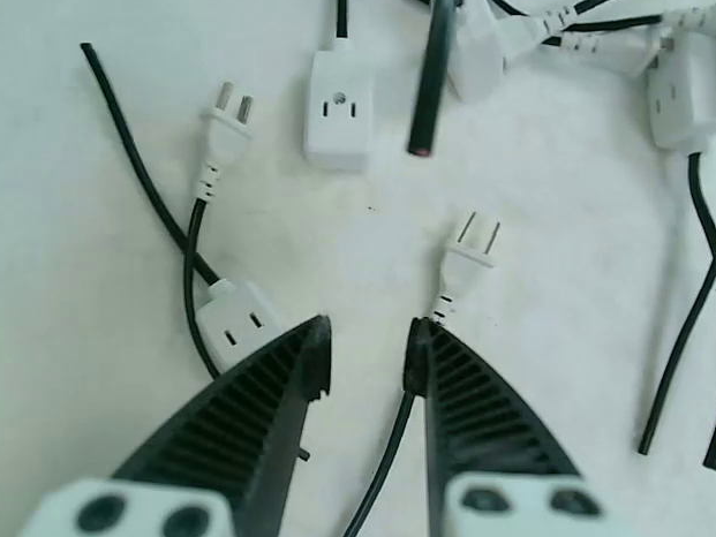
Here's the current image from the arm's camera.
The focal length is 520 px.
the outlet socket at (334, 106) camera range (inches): 9
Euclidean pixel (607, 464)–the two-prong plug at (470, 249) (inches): 4
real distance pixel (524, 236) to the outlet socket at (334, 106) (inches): 4
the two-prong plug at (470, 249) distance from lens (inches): 9
